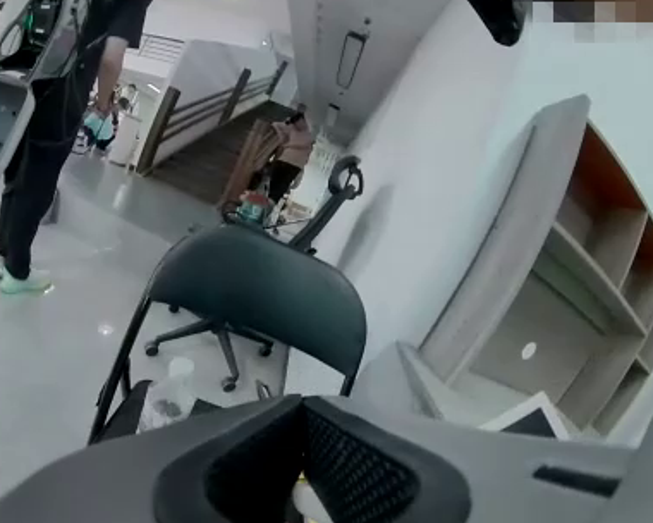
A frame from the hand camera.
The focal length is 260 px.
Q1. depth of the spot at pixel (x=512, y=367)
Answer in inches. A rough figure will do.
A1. 23 in

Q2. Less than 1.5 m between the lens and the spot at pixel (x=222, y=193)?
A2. No

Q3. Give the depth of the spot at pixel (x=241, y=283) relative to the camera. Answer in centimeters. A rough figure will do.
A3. 46 cm

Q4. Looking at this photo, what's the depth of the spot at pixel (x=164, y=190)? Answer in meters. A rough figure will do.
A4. 3.01 m

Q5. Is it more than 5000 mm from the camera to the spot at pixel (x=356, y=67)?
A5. No

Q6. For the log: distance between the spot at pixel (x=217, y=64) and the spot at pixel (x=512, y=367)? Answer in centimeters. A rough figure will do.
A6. 508 cm

